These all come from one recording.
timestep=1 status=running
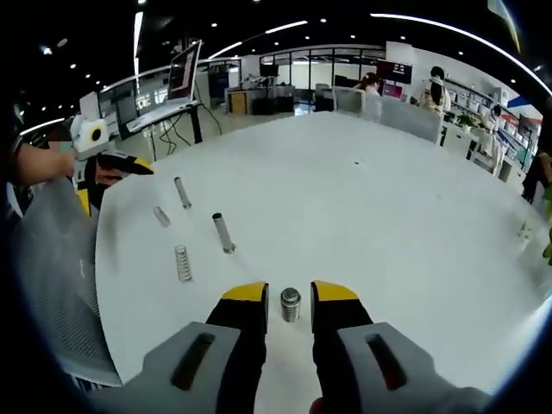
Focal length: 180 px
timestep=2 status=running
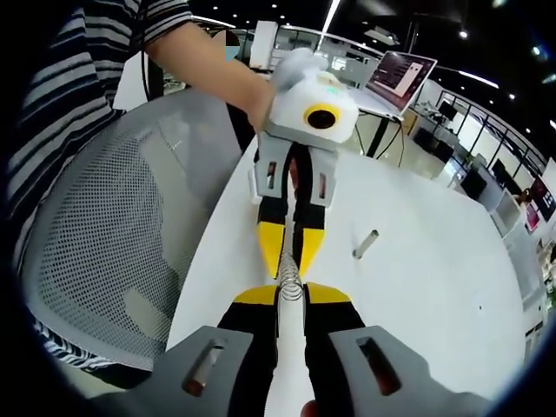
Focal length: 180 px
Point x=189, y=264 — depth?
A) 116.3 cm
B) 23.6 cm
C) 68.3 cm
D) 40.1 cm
B)
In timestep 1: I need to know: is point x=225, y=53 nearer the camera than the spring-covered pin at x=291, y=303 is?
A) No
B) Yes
A)
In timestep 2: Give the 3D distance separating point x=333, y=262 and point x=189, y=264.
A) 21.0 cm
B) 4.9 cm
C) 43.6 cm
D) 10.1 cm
A)
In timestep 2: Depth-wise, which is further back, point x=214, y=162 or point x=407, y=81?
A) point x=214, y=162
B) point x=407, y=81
B)
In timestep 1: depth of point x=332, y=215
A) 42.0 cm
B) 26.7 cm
B)
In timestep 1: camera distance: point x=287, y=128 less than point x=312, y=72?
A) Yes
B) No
A)
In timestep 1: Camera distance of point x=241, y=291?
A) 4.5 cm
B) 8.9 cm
B)
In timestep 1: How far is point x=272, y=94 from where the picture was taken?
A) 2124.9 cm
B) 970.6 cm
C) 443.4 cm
C)
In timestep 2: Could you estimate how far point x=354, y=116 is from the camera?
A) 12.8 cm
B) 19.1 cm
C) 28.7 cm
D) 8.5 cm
A)
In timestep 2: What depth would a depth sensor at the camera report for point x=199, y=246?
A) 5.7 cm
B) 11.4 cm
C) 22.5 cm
C)
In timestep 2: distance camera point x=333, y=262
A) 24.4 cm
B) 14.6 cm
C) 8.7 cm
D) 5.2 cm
A)
